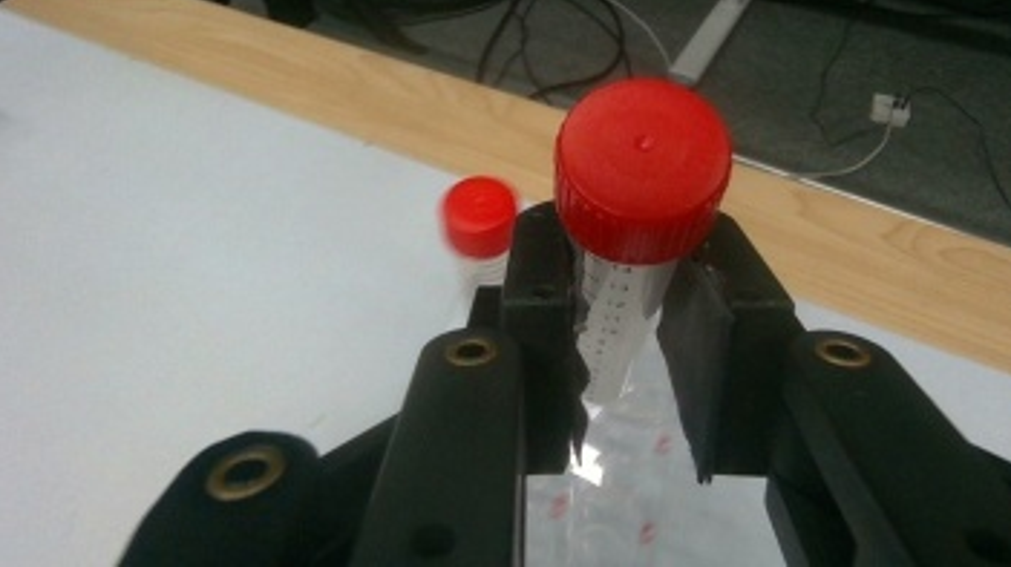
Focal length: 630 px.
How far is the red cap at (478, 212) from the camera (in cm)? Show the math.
Real size ≈ 2.2 cm
Opposite edges: (478, 177), (478, 257)
Apparent size = 257 − 177 = 80 px
Distance from the camera = focal length × real size / apparent size = 630 × 2.2 / 80 = 17.3 cm
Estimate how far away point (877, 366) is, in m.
0.067
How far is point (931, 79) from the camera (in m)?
1.419
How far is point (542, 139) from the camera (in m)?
0.395
